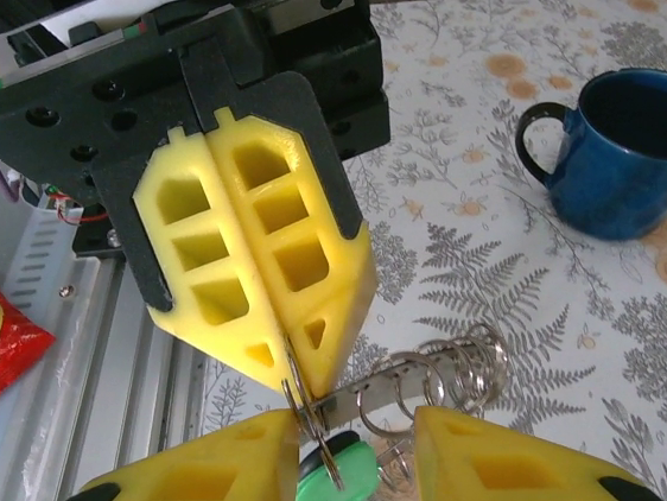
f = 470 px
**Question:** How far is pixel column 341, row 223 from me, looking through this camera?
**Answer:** I'd say 4.0 inches.

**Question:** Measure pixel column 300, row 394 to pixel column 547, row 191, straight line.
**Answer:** It comes to 12.6 inches.

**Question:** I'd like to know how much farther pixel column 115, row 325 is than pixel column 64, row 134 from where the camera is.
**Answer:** I'd say 8.0 inches.

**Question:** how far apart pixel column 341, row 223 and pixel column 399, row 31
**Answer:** Around 18.6 inches.

